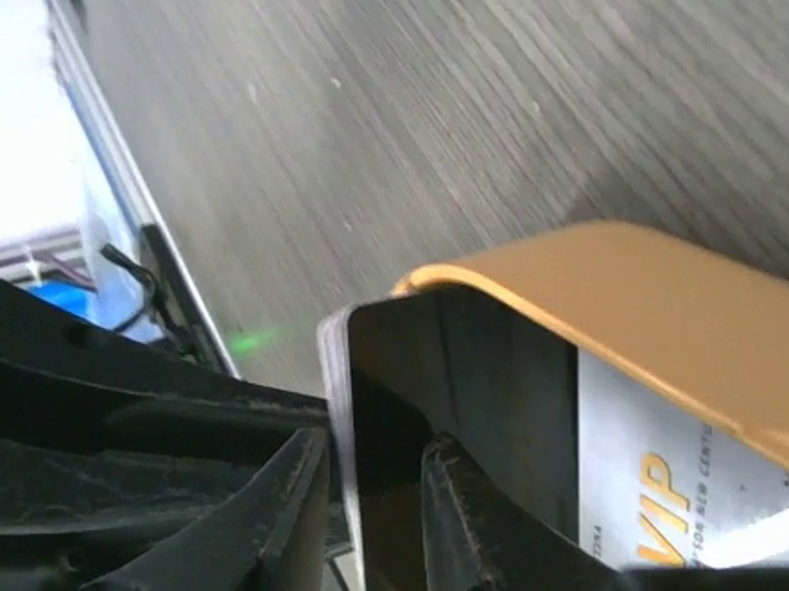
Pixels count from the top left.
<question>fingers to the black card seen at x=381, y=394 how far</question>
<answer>0.7 inches</answer>
